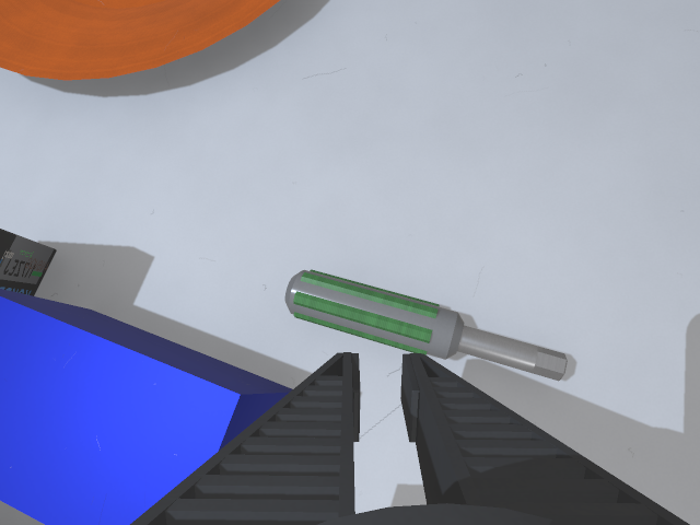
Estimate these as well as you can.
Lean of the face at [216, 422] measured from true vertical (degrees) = 90
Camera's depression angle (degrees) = 73
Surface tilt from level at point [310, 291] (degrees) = 8
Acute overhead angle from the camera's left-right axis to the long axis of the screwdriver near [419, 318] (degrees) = 17
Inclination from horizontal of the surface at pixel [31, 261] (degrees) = 64
